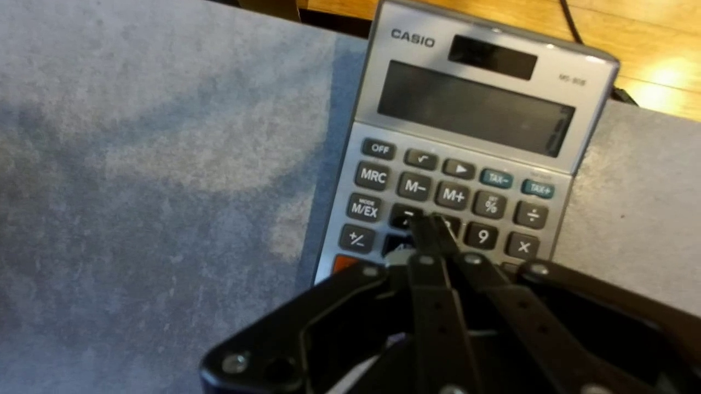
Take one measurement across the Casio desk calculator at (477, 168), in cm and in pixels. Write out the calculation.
Physical span ≈ 10.1 cm
Edge pixels: (347, 138), (569, 190)
Span in pixels = √((569 - 347)² + (190 - 138)²) = 228 px
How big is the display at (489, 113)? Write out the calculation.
Physical span ≈ 8.2 cm
Edge pixels: (383, 86), (565, 133)
Span in pixels = √((565 - 383)² + (133 - 86)²) = 188 px
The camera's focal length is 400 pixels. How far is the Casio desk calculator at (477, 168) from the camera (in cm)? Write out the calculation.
Depth = focal length · physical span / span in pixels = 400 · 10.1 / 228 = 17.7 cm
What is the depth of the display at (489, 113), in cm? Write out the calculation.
Depth = focal length · physical span / span in pixels = 400 · 8.2 / 188 = 17.4 cm
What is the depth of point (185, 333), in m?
0.189
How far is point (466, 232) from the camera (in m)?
0.179
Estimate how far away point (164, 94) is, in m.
0.186
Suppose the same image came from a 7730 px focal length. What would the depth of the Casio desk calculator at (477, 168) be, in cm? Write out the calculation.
Depth = focal length · physical span / span in pixels = 7730 · 10.1 / 228 = 342.4 cm
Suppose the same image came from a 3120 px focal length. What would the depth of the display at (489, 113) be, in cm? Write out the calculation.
Depth = focal length · physical span / span in pixels = 3120 · 8.2 / 188 = 136.1 cm
